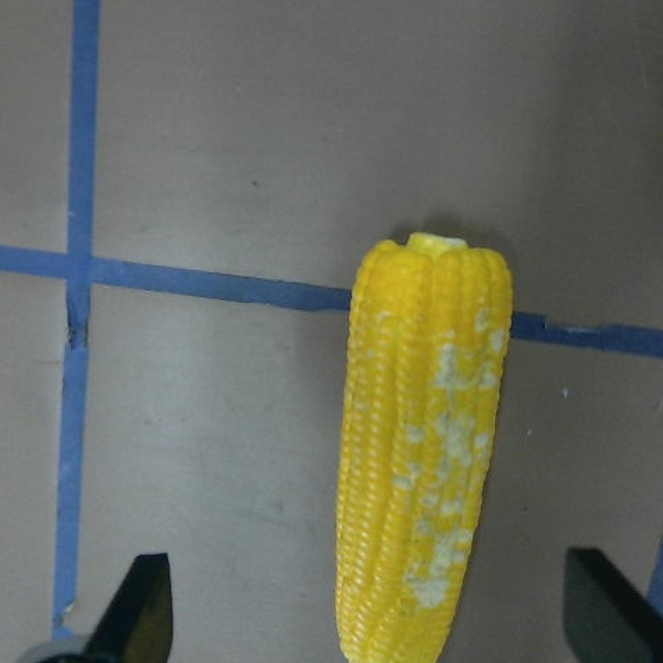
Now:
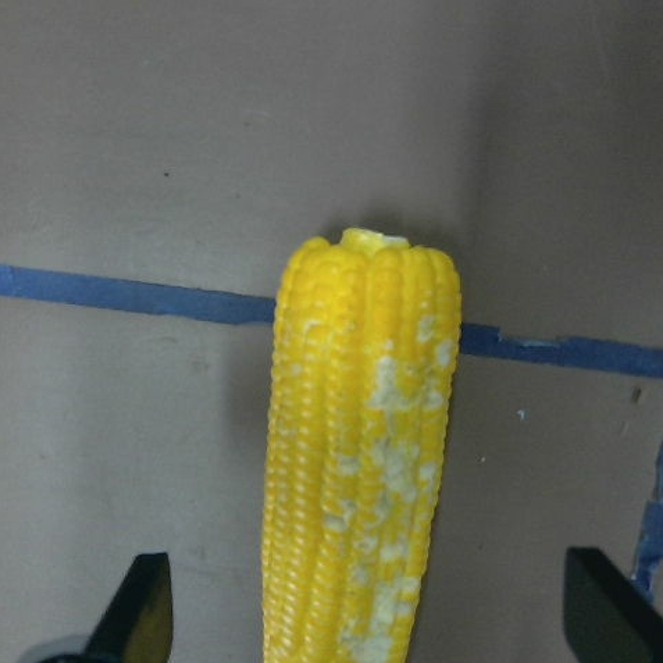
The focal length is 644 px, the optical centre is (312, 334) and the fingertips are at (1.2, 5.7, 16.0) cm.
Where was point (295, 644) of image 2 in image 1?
[366, 583]
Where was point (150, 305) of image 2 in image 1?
[240, 294]
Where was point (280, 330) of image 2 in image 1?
[356, 319]
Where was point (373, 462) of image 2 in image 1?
[436, 432]
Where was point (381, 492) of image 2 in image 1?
[442, 458]
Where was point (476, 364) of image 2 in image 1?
[525, 348]
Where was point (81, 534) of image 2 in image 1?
[178, 488]
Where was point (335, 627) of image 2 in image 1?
[401, 569]
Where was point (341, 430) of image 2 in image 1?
[409, 405]
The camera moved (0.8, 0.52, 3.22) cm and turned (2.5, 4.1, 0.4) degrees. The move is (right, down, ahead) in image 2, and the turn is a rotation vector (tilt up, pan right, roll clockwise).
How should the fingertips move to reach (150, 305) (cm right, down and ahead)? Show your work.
Same point in image 1: (240, 294)
Lens distortion: small
Without the rotation = (240, 294) rotated by (-2.5, -4.1, -0.4) degrees = (193, 323)
Disparity in x = 193 - 150 = 43 px
Pixels from centre = 193 - 312 = -119 px
Depth = (focal length * move right - pixels from centre * move ahead) / disparity = (644 * 0.8 - (-119) * 3.22) / 43 = (515.2 - (-383.18)) / 43 = 898.38 / 43 = 20.9 cm
Right of the camera = (x - centre x) * depth / focal length = (150 - 312) * 20.9 / 644 = -5.3 cm
Down from the camera = (y - centre y) * depth / focal length = (305 - 334) * 20.9 / 644 = -0.9 cm
From the fingertips = (right, down, depth) - fingertips = (-5.3, -0.9, 20.9) - (1.2, 5.7, 16.0) = (-6.5, -6.6, 4.9) cm
Would closing now pinch that exact spot? no
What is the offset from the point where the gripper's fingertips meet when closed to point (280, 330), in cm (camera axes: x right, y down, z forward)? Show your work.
Same point in image 1: (356, 319)
Lens distortion: small
Without the rotation = (356, 319) rotated by (-2.5, -4.1, -0.4) degrees = (310, 347)
Disparity in x = 310 - 280 = 30 px
Pixels from centre = 310 - 312 = -2 px
Depth = (focal length * move right - pixels from centre * move ahead) / disparity = (644 * 0.8 - (-2) * 3.22) / 30 = (515.2 - (-6.44)) / 30 = 521.64 / 30 = 17.4 cm
Right of the camera = (x - centre x) * depth / focal length = (280 - 312) * 17.4 / 644 = -0.9 cm
Down from the camera = (y - centre y) * depth / focal length = (330 - 334) * 17.4 / 644 = -0.1 cm
From the fingertips = (right, down, depth) - fingertips = (-0.9, -0.1, 17.4) - (1.2, 5.7, 16.0) = (-2.1, -5.8, 1.4) cm
Would closing now pinch that exact spot? no
